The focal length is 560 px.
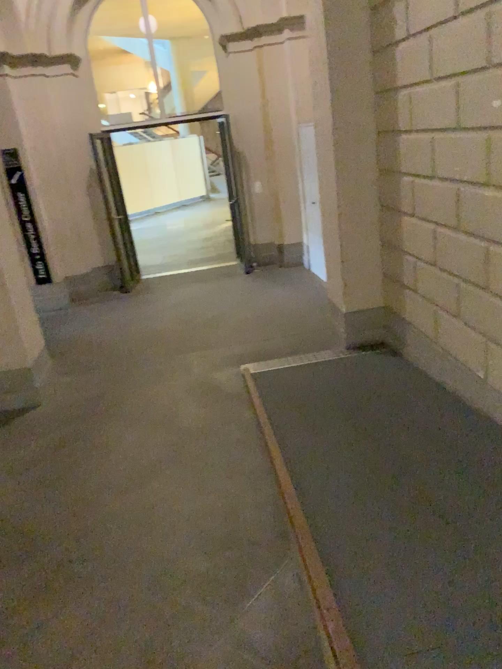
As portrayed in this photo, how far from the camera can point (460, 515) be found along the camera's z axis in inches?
94.8

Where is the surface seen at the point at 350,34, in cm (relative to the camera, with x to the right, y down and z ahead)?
(73, -214, 411)

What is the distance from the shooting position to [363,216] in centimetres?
457

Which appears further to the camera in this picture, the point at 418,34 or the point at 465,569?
the point at 418,34

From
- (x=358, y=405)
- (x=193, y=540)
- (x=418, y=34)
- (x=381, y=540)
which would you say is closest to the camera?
(x=381, y=540)

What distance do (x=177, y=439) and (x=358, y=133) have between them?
268 centimetres

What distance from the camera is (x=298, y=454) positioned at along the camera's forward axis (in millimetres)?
3139

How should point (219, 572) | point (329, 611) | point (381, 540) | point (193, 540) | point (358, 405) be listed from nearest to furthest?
point (329, 611)
point (381, 540)
point (219, 572)
point (193, 540)
point (358, 405)

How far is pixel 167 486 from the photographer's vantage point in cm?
332

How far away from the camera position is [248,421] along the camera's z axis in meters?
3.96

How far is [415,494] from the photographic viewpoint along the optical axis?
2607mm

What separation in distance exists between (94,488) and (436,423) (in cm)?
207

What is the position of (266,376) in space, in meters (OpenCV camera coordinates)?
(0.13, 0.39, 4.43)

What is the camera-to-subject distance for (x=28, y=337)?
4.66m

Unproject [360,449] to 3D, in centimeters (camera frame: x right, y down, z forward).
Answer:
(61, 68, 311)

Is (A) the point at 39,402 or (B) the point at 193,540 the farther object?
(A) the point at 39,402

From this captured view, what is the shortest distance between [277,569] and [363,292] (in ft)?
9.19

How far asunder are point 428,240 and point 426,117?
2.42 ft

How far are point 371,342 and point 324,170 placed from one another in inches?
60.0

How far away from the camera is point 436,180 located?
10.9ft

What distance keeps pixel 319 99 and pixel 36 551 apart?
375cm

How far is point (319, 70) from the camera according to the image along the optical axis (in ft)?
14.3

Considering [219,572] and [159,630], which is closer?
[159,630]
